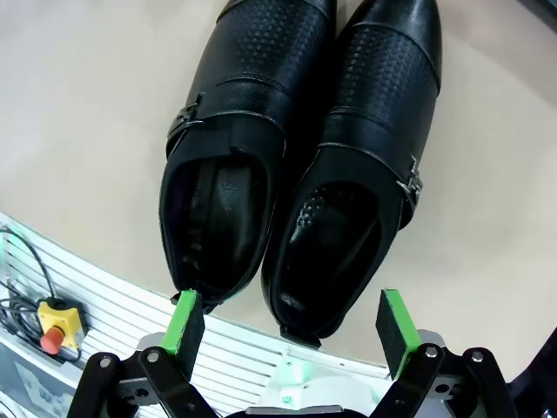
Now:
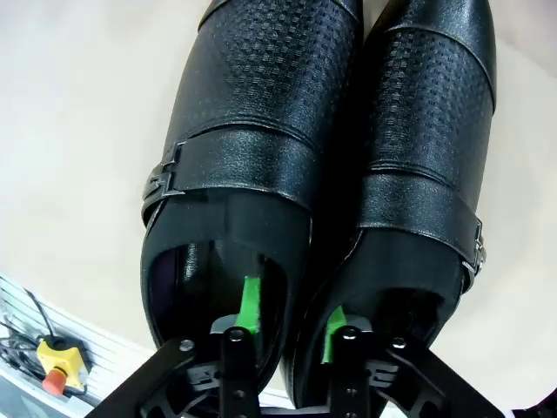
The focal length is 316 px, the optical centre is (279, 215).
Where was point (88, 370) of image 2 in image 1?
[84, 333]
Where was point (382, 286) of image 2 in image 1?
[329, 180]
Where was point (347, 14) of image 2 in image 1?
[322, 15]
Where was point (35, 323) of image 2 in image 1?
[37, 286]
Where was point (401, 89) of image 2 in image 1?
[355, 64]
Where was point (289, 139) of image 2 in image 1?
[274, 89]
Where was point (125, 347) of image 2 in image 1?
[123, 309]
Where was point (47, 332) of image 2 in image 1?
[48, 294]
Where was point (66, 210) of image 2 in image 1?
[94, 159]
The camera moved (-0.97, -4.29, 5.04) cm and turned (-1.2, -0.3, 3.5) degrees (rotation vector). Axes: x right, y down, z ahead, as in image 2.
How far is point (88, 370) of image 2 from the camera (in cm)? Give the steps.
In image 1: (84, 333)
Lens distortion: too large to triangulate
Estimated depth ≈ 44.2 cm
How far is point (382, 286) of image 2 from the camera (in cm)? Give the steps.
In image 1: (329, 180)
Lens distortion: too large to triangulate
Estimated depth ≈ 9.4 cm
